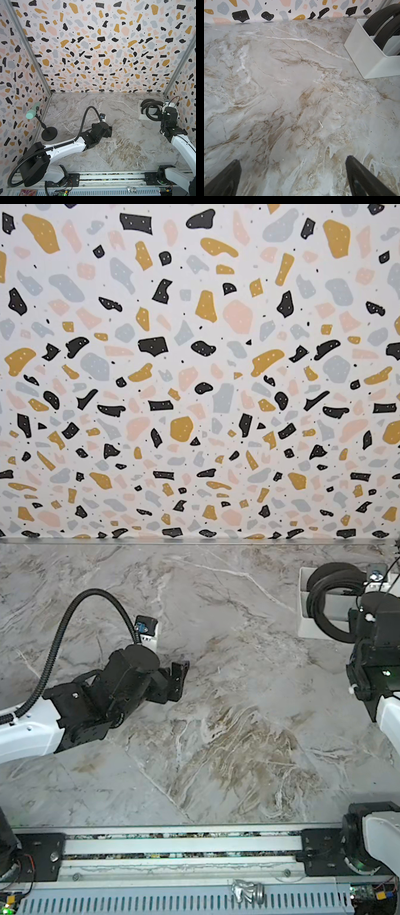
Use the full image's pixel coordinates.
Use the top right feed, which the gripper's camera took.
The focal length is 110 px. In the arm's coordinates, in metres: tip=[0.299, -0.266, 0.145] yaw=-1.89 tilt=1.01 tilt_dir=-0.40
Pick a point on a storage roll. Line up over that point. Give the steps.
Storage roll: at (390, 32)
Spot straight below the gripper: (280, 168)
Offset right in the picture ≈ 0.242 m
Offset up in the picture ≈ 0.261 m
Picture right, in the arm's axes = (cos(yaw), sin(yaw)) = (cos(-1.89), sin(-1.89)) = (-0.314, -0.949)
Picture up, in the arm's axes = (-sin(yaw), cos(yaw)) = (0.949, -0.314)
Move = offset right · picture right + offset up · picture up = 0.242 · (-0.314, -0.949) + 0.261 · (0.949, -0.314) = (0.172, -0.312) m
New position = tip + move = (0.299, -0.266) + (0.172, -0.312) = (0.471, -0.578) m
Length of the move = √(0.172² + (-0.312)²) = 0.356 m
Lined up to begin with (within 0.02 m)? 0.356 ≥ 0.02, so no
